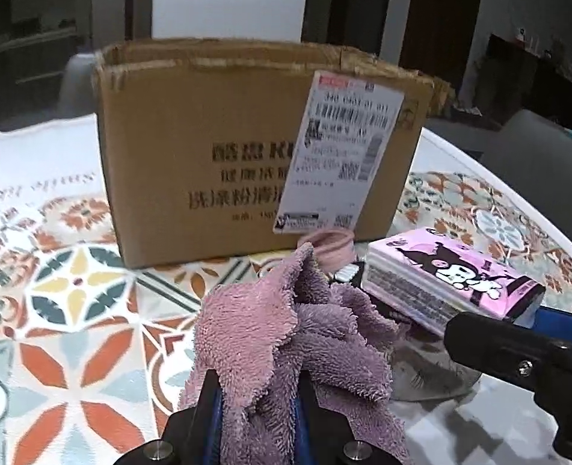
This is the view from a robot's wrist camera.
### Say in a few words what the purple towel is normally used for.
Drying or wiping things.

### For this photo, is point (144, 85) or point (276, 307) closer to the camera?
point (276, 307)

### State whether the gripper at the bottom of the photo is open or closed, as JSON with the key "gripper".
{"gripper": "closed on the purple cloth"}

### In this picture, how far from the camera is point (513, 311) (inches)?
4.6

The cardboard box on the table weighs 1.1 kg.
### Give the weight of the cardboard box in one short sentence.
The cardboard box weighs 1.1 kg.

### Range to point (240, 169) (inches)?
9.5

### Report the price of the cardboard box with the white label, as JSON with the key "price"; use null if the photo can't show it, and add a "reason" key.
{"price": null, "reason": "The price can't be told from the photo."}

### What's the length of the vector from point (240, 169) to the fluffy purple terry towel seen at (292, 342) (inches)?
6.1

